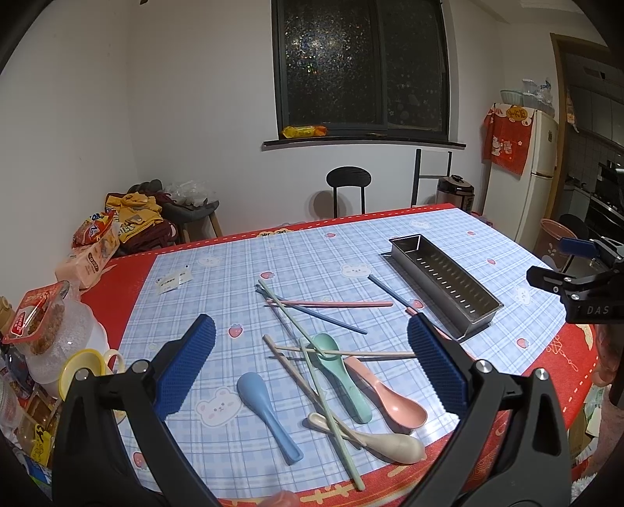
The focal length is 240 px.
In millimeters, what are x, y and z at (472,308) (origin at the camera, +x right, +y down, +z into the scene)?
(310, 112, 380)

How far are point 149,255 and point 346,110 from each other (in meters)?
1.38

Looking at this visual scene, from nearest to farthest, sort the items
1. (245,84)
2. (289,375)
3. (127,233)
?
(289,375) < (127,233) < (245,84)

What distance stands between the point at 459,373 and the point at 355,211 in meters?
1.53

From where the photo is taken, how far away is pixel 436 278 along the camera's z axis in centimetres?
46.6

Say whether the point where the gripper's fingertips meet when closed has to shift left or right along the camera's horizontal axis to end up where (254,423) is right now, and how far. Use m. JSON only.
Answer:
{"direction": "left", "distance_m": 0.072}

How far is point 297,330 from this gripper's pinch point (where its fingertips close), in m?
0.26

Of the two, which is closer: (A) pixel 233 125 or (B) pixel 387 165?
(A) pixel 233 125

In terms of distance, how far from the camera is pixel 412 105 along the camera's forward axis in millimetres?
1457

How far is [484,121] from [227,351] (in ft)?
7.67

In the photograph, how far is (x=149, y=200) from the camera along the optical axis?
0.87 m

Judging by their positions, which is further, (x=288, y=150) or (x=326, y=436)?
(x=288, y=150)

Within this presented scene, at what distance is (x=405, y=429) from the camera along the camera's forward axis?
0.21 metres

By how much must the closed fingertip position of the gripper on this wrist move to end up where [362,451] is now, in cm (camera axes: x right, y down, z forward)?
(5.7, 19.6, 6.9)

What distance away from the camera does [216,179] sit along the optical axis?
4.053ft

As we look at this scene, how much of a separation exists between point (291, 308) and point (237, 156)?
1080mm

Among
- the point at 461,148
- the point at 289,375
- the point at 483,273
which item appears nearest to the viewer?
the point at 289,375

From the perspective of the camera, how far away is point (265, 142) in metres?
1.22

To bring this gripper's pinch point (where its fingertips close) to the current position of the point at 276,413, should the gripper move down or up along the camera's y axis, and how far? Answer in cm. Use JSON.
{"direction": "down", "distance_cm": 17.1}

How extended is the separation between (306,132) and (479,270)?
44.66 inches

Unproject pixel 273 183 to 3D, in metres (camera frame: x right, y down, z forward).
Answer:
(-0.223, -0.389, 1.350)

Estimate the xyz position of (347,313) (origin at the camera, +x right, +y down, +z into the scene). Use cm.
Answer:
(6.1, 10.9, 40.3)

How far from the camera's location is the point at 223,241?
2.130 ft

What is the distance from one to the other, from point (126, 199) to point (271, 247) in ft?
2.44

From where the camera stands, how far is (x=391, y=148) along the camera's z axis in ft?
4.74

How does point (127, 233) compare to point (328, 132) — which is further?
point (328, 132)

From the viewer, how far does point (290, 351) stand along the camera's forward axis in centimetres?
33.8
